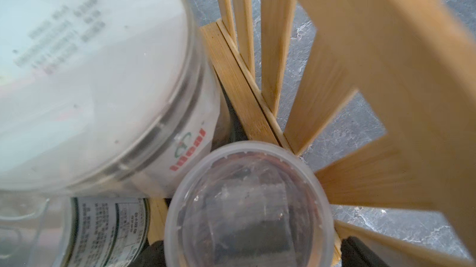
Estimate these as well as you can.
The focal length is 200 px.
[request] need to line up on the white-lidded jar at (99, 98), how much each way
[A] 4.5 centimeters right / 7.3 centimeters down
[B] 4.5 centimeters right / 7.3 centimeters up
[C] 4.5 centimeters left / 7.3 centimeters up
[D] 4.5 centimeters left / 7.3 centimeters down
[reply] [C] 4.5 centimeters left / 7.3 centimeters up
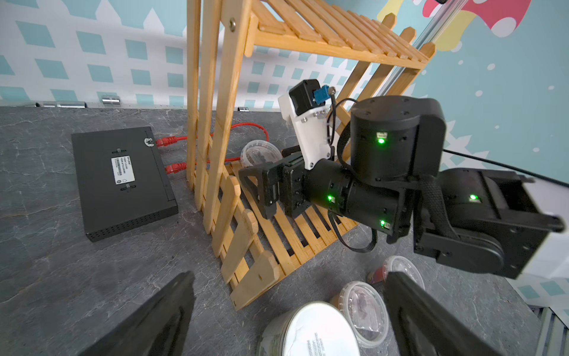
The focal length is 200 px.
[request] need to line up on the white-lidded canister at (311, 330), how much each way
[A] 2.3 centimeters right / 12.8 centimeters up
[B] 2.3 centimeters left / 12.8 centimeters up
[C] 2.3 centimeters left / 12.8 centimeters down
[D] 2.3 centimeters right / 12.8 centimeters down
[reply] [D] 2.3 centimeters right / 12.8 centimeters down
